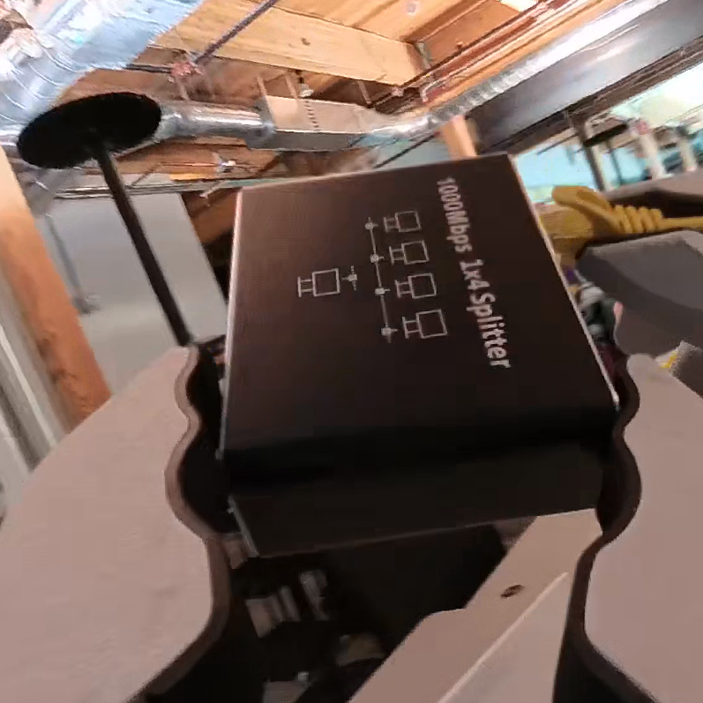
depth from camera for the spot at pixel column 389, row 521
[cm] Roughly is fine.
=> 12 centimeters
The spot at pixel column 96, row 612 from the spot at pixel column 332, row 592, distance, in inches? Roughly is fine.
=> 113 inches
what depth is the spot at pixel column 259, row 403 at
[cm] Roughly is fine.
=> 12 centimeters
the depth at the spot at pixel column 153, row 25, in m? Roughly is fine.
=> 3.18 meters
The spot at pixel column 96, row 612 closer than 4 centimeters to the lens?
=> No
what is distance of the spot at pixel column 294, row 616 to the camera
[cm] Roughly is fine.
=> 301 centimeters
